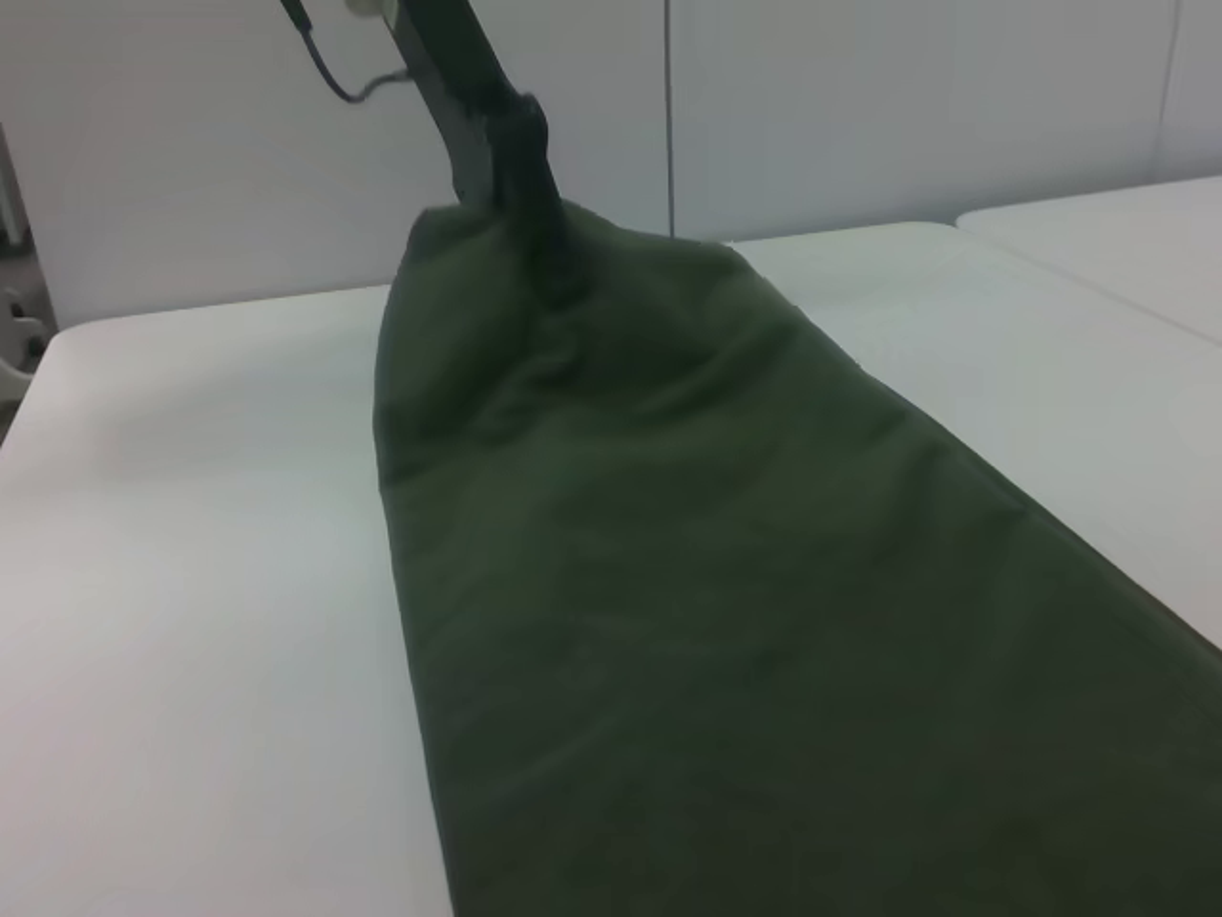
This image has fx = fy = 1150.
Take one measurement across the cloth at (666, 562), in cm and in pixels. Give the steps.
True span ≈ 25.6 cm
Endpoints: (394, 562), (1106, 562)
Span in the image = 1106 - 394 = 712 px
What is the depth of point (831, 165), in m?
0.84
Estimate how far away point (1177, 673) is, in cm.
34.8
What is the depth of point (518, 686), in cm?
36.0
